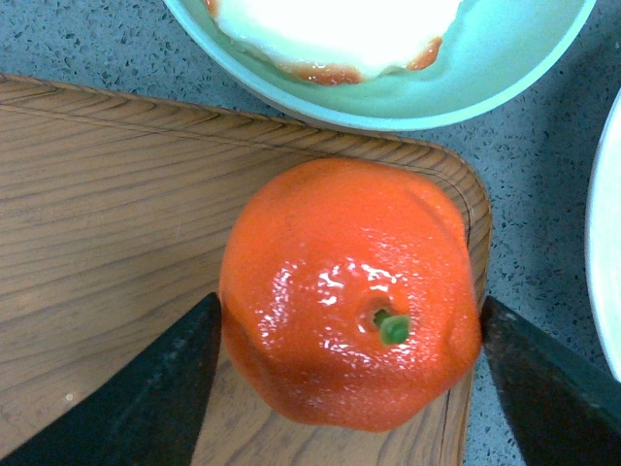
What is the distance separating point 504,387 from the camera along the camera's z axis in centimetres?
9.0

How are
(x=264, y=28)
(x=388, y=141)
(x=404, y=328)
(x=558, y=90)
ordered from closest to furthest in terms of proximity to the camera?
(x=404, y=328) → (x=264, y=28) → (x=388, y=141) → (x=558, y=90)

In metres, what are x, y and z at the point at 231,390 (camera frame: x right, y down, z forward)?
(-0.028, 0.054, 0.138)

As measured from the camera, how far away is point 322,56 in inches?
5.00

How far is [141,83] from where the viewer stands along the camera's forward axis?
14.4 cm

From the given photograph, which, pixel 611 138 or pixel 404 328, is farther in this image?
pixel 611 138

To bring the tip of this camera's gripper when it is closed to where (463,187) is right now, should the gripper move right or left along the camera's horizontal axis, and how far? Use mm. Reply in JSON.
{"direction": "right", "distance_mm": 49}

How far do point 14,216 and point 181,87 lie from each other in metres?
0.07

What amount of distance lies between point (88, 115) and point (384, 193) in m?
0.11

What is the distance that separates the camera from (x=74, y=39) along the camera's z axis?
14.1 cm

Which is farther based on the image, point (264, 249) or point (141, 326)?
point (141, 326)

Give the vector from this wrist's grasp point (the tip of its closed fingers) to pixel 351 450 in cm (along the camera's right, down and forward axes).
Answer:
(0.5, 6.1, 4.3)

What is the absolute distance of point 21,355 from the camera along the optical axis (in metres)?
0.13

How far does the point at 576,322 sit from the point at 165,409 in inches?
6.94

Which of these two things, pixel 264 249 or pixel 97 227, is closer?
pixel 264 249

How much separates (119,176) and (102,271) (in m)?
0.03

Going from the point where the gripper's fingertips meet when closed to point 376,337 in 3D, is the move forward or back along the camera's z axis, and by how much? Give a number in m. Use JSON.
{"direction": "back", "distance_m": 0.021}

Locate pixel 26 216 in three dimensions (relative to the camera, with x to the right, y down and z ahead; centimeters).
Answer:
(-9.5, -0.8, 12.8)

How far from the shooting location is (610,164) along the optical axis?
0.13 m

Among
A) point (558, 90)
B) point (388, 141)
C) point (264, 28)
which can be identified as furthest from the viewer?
point (558, 90)

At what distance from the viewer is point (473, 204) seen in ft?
0.49

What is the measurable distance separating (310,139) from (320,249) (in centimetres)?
7.1

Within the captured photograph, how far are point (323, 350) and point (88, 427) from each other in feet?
0.14

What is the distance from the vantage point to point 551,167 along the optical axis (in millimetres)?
169

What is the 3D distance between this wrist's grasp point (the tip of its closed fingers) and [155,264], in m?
0.07

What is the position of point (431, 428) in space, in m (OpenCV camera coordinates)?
(0.047, 0.074, 0.149)

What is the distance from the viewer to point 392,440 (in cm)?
14.7
